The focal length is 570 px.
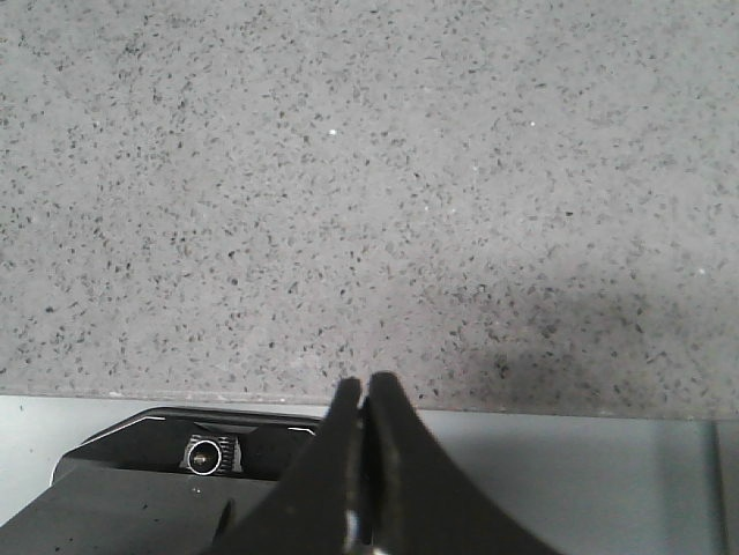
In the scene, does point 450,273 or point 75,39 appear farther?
point 75,39

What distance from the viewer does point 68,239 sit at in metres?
0.226

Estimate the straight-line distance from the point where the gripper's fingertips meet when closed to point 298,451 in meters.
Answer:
0.096

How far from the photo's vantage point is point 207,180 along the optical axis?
0.754ft

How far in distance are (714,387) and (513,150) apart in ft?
0.369

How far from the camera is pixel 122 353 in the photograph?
0.214 metres

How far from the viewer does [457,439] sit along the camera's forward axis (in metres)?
0.205

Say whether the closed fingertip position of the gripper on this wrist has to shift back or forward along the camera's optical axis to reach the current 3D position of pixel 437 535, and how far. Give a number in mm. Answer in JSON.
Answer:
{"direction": "back", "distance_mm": 53}

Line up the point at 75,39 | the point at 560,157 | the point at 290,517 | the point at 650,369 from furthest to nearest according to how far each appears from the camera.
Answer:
1. the point at 75,39
2. the point at 560,157
3. the point at 650,369
4. the point at 290,517

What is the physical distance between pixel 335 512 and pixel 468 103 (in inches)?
7.70

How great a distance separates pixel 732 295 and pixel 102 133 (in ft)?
0.831

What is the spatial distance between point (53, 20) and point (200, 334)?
0.514 feet

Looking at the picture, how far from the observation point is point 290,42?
24.3cm

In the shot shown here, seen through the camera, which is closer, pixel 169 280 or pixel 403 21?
pixel 169 280

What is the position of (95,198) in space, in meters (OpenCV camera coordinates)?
(-0.108, -0.026, 0.230)

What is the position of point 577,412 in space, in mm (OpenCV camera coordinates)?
(76, 53, 204)

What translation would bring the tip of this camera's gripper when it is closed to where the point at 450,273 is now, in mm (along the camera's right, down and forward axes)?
(30, -28, 100)

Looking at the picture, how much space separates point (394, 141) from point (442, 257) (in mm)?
52

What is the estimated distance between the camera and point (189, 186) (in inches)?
9.03

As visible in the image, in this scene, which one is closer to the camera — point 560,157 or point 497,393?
point 497,393

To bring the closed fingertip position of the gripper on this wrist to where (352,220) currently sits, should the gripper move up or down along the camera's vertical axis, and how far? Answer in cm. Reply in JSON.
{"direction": "up", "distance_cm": 4.9}

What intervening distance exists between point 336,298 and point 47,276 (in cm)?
11.3

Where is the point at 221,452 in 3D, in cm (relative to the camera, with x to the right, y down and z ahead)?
(-5.1, 6.6, 20.1)

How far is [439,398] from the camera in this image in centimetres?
20.6

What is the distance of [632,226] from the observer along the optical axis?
0.218 m

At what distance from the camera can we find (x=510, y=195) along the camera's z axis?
223 millimetres

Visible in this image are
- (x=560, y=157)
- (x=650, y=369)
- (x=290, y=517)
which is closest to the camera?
(x=290, y=517)
